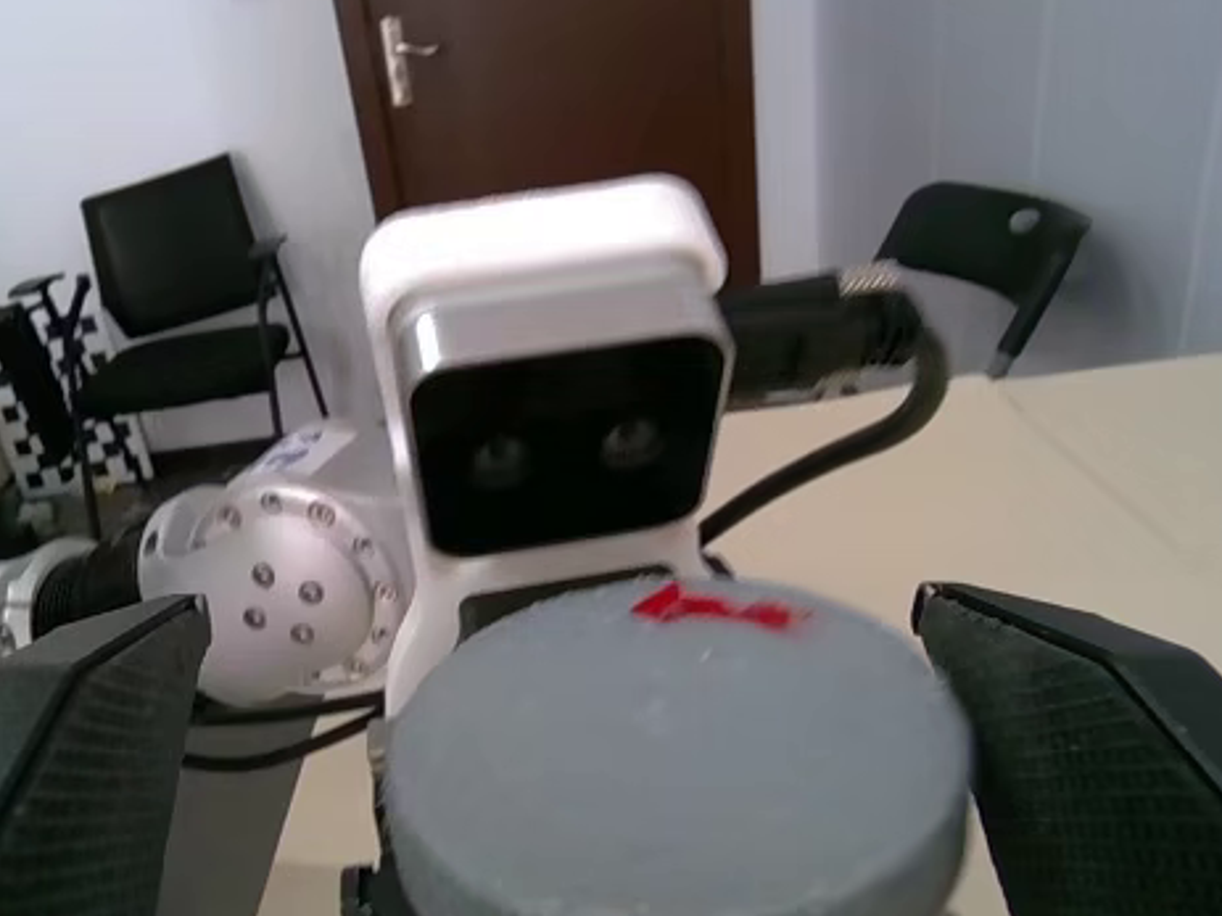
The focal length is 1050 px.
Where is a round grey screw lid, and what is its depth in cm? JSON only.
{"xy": [679, 801], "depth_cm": 7.6}
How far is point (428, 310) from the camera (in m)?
0.126
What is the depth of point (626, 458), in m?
0.142
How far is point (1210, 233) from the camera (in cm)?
104.6
